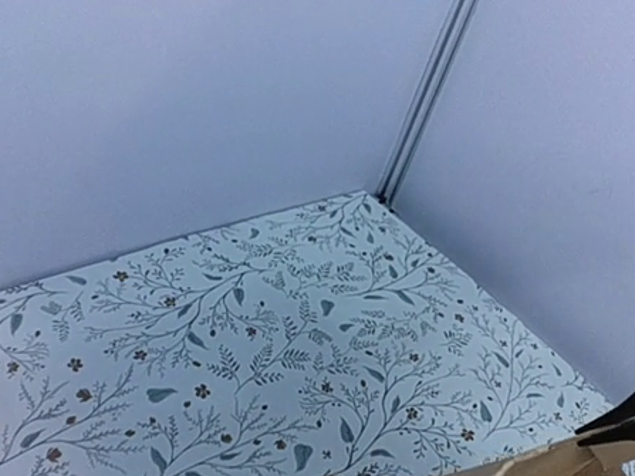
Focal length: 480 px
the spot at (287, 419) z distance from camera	49.1cm
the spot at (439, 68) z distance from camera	79.7cm
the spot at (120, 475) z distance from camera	38.9cm
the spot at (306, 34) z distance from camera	58.9cm
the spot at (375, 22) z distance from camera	64.9cm
